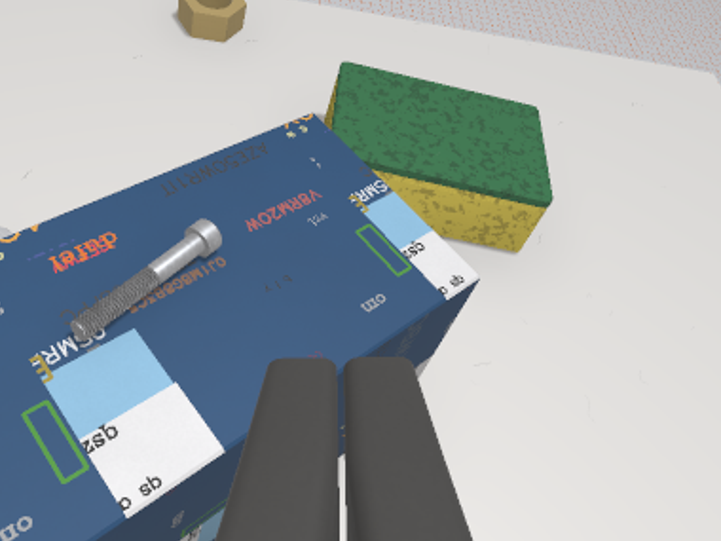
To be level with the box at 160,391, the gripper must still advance 6.2 centimeters.
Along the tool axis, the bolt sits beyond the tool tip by 8.4 centimeters.
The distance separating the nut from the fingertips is 33.6 centimeters.
